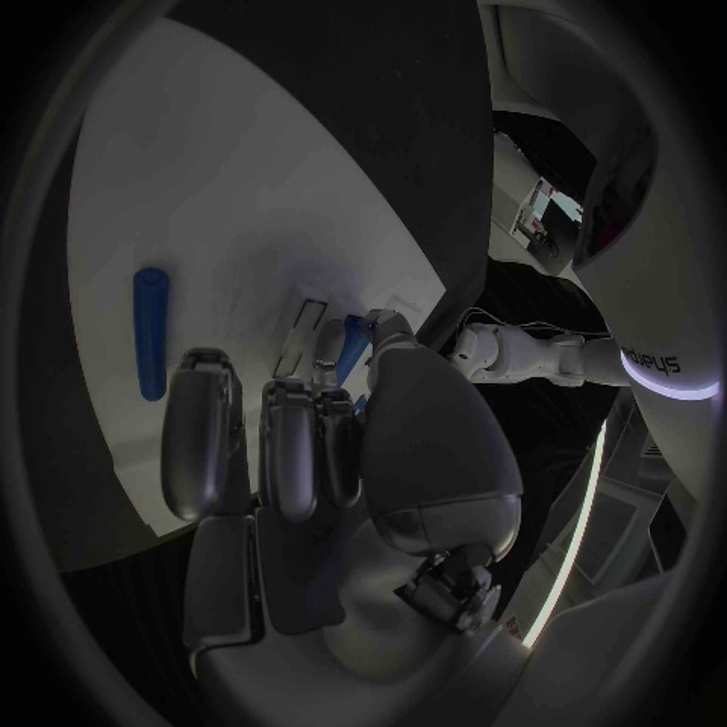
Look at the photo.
The image puts the spot at pixel (386, 282) at a depth of 18.5 centimeters.
Looking at the spot at pixel (226, 255) and the spot at pixel (261, 347), the one further back is the spot at pixel (261, 347).
Depth comparison of the spot at pixel (264, 343) and the spot at pixel (480, 230): the farther is the spot at pixel (480, 230).
By my estimate, the spot at pixel (343, 258) is 12.9 centimeters from the camera.
In the real scene, the spot at pixel (386, 282) and the spot at pixel (518, 187) are separated by 163.0 centimeters, point to point.
From where the picture was taken, the spot at pixel (518, 187) is about 96.0 centimeters away.
The 3D distance between the spot at pixel (343, 258) and the spot at pixel (261, 347) comes to 7.2 centimeters.
In the real scene, the spot at pixel (264, 343) and the spot at pixel (480, 230) are separated by 34.4 centimeters, point to point.
